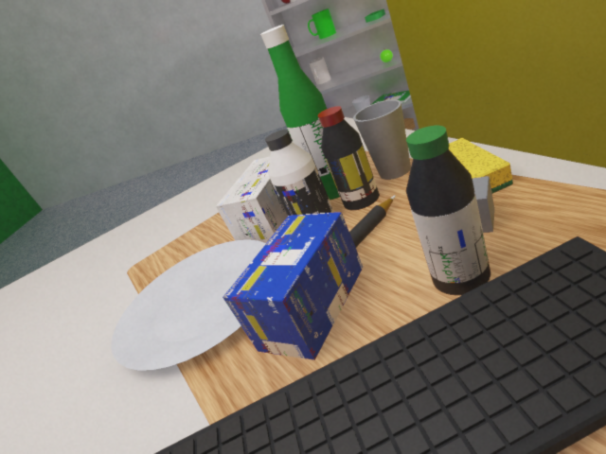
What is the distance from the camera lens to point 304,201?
20.06 inches

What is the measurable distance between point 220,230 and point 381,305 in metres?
0.35

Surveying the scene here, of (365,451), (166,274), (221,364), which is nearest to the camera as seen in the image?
(365,451)

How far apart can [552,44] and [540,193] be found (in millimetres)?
370

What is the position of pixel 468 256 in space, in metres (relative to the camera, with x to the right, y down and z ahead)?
(0.135, 0.024, 0.332)

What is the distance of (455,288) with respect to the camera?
35.1 cm

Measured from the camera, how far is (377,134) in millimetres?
539

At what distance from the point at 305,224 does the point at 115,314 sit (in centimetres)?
31.0

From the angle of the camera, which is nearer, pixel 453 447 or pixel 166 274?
pixel 453 447

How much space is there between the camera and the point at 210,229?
2.206 feet

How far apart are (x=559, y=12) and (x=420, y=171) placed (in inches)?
20.12

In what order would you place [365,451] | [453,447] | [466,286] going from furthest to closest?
[466,286] → [365,451] → [453,447]

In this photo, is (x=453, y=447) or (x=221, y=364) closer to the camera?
(x=453, y=447)

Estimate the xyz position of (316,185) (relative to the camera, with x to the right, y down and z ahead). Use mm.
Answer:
(18, -51, 511)

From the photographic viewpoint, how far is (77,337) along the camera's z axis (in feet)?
1.81

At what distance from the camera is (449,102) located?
0.93 metres

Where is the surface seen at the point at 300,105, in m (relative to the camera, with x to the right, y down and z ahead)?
(-0.002, -0.154, 0.530)

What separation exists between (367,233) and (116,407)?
12.12 inches

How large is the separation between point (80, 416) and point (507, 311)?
1.326ft

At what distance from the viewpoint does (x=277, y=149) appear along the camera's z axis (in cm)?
49.1

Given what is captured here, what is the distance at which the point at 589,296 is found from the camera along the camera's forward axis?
0.28m

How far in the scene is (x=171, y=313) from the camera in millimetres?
503
